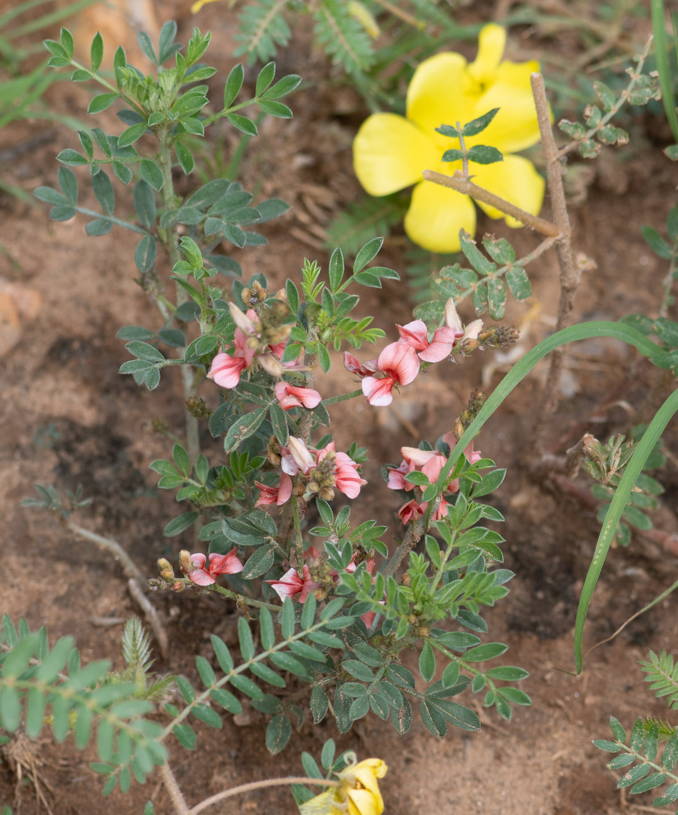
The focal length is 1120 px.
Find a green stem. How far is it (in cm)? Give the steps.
Location: (180, 291)
Edge pixels: (163, 130), (195, 460)
Size in pixels = √((195 − 163)² + (460 − 130)²) = 332 px
Physical size ≈ 6.5 cm
Distance = focal length × physical size / size in pixels = 1120 × 6.5 / 332 = 21.9 cm
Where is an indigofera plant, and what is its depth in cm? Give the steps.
Location: (279, 456)
Edge pixels: (142, 34), (382, 804)
Size in pixels = √((382 − 142)² + (804 − 34)²) = 807 px
Physical size ≈ 14.2 cm
Distance = focal length × physical size / size in pixels = 1120 × 14.2 / 807 = 19.7 cm
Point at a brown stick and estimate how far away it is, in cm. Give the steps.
Location: (562, 250)
Edge pixels: (539, 73), (539, 445)
Size in pixels = 445 − 73 = 372 px
Physical size ≈ 7.3 cm
Distance = focal length × physical size / size in pixels = 1120 × 7.3 / 372 = 22.0 cm
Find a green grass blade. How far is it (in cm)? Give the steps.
Location: (535, 358)
Edge pixels: (429, 503), (629, 326)
Size in pixels = √((629 − 429)² + (503 − 326)²) = 267 px
Physical size ≈ 4.9 cm
Distance = focal length × physical size / size in pixels = 1120 × 4.9 / 267 = 20.6 cm
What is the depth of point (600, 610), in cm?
24.8
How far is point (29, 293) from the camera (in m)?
0.28
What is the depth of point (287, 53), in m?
0.32
